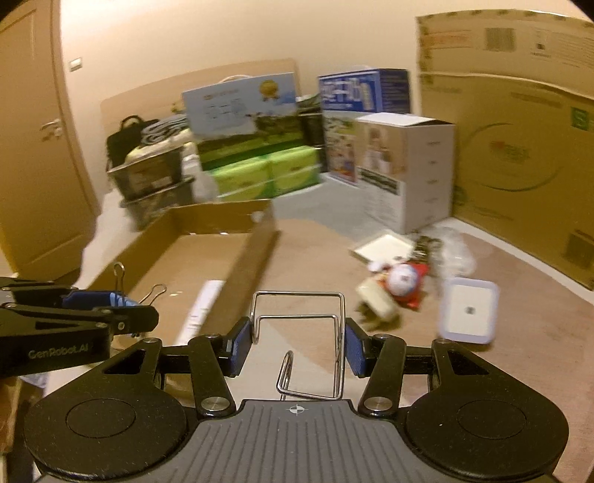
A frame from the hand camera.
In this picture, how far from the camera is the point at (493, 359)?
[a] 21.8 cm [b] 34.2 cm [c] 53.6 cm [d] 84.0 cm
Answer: a
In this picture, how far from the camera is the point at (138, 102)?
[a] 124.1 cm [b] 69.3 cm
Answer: a
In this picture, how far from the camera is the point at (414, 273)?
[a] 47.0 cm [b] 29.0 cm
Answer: b
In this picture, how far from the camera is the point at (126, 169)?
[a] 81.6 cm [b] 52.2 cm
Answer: b
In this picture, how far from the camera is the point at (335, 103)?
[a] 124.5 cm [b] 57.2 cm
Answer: b
